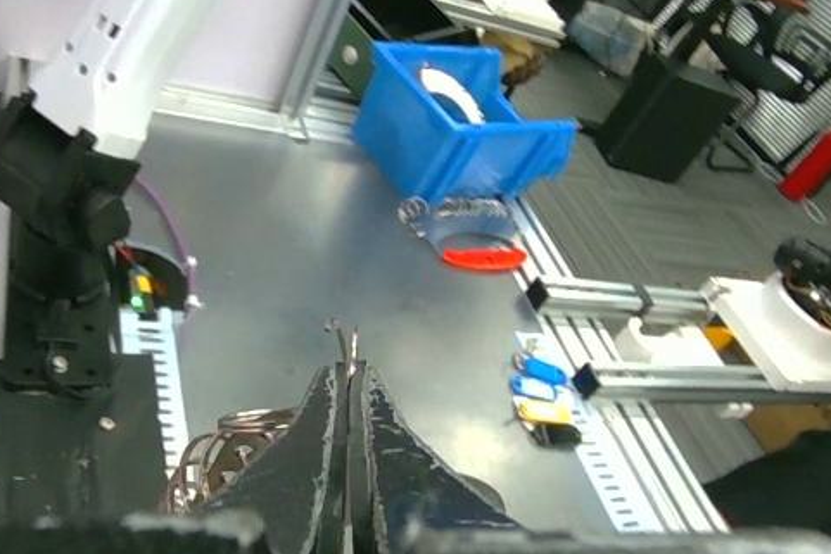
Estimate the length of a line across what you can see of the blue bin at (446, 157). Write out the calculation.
Actual size ≈ 24.5 cm
Edges: (359, 119), (574, 130)
Apparent size = √((574 - 359)² + (130 - 119)²) = 215 px
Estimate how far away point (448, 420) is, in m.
0.617
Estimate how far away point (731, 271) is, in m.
2.848
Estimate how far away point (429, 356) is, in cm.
66.4
